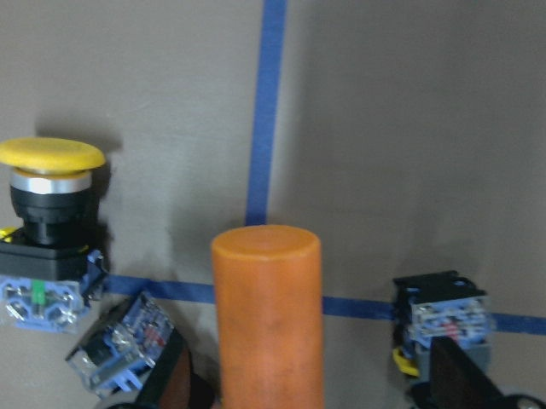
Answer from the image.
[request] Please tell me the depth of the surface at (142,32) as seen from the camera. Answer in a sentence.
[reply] The surface at (142,32) has a depth from the camera of 17.0 centimeters.
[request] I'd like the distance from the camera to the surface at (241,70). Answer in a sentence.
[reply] The camera's distance to the surface at (241,70) comes out to 17.5 centimeters.
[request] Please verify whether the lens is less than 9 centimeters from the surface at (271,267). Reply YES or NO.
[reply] NO
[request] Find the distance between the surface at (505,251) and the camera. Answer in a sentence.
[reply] The camera sees the surface at (505,251) at a depth of 20.0 centimeters.
